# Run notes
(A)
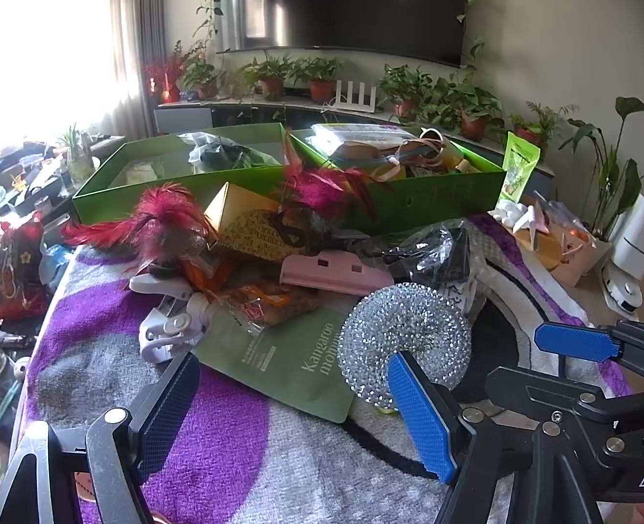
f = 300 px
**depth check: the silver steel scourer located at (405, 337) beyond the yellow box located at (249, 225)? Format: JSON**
{"value": false}

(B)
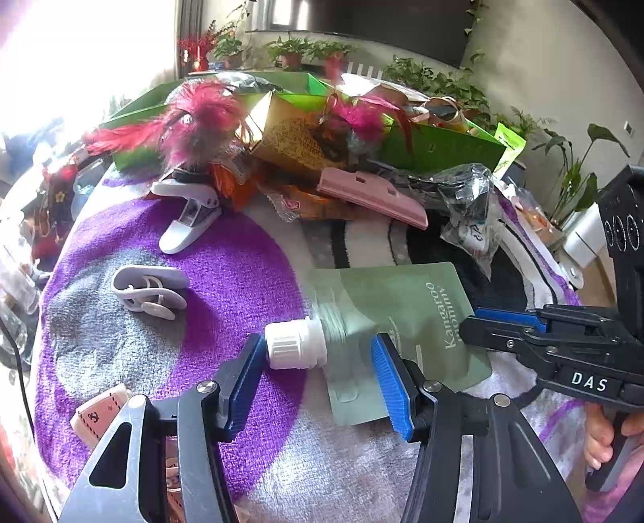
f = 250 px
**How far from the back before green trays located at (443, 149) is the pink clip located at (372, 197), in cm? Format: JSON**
{"value_cm": 16.5}

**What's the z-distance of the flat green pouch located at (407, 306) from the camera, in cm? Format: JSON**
{"value_cm": 14.1}

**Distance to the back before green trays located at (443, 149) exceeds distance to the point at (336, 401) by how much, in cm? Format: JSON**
{"value_cm": 14.2}

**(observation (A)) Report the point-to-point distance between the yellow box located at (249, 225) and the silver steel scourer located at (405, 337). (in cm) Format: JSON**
{"value_cm": 14.9}

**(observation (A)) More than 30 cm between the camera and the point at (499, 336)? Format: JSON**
{"value": false}

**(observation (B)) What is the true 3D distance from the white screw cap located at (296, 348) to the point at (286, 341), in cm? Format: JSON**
{"value_cm": 0.6}

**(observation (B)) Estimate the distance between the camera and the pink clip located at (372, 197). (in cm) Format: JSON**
{"value_cm": 18.9}

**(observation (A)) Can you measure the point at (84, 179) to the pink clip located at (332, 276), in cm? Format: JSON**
{"value_cm": 103.2}

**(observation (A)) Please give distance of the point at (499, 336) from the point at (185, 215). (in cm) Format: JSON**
{"value_cm": 28.0}

